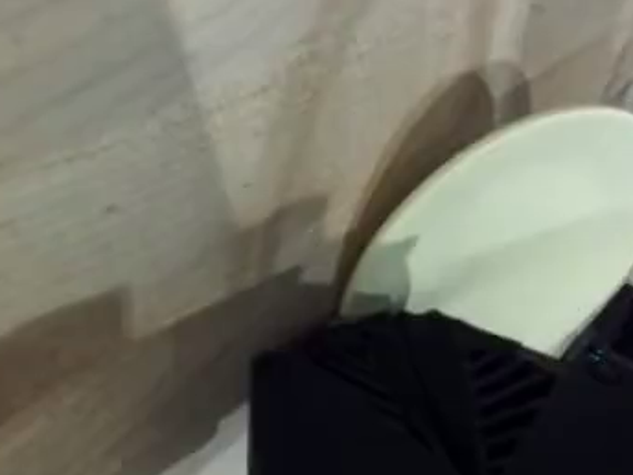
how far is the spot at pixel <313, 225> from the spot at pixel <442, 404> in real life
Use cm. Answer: 5.2
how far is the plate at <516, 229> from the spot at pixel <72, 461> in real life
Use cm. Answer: 13.7
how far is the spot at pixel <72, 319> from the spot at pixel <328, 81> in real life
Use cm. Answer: 7.3
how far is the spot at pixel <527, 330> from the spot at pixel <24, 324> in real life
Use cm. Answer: 16.5
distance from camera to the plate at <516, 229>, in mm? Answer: 202
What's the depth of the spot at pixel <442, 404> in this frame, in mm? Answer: 159
